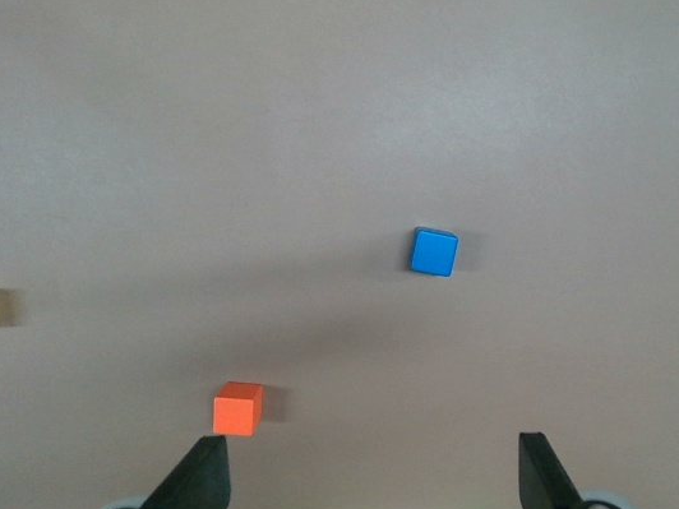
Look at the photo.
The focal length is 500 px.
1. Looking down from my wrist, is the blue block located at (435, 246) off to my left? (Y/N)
N.
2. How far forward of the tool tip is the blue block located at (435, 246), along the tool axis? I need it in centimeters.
43.7 centimeters in the pointing direction.
